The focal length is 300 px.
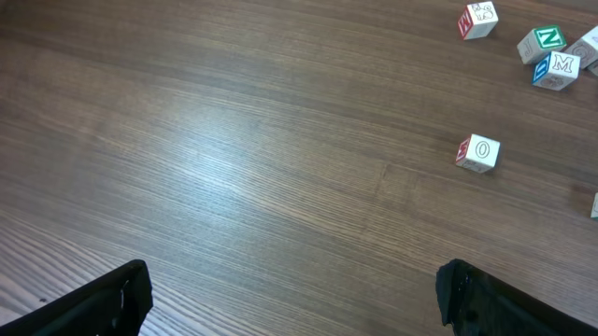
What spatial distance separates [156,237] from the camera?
358 mm

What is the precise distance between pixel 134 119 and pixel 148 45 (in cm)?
11.8

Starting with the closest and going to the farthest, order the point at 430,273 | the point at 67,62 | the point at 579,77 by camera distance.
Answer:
the point at 430,273 → the point at 579,77 → the point at 67,62

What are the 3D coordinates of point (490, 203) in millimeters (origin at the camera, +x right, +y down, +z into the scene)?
(214, 39, 337)

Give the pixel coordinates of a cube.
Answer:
[596,206]

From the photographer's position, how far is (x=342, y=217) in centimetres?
34.6

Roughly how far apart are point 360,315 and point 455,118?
0.255 metres

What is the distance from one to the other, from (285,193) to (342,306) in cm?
13.8

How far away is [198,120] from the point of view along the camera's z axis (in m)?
0.396

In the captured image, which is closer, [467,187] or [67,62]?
[467,187]

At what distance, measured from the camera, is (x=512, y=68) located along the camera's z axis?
14.95 inches

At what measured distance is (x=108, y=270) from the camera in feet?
1.156

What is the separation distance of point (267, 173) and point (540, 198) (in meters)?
0.310

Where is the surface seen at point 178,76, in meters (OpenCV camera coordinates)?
(-0.166, -0.129, 0.419)

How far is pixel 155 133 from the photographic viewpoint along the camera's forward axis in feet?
1.302

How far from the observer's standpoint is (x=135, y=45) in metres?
0.440

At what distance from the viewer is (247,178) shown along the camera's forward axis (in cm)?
36.8
